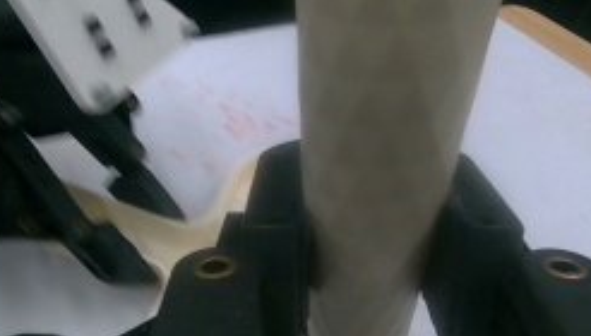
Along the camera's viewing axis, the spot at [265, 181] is 9.1cm out.
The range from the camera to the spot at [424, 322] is 25.0cm.
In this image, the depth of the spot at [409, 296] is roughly 9.5cm.
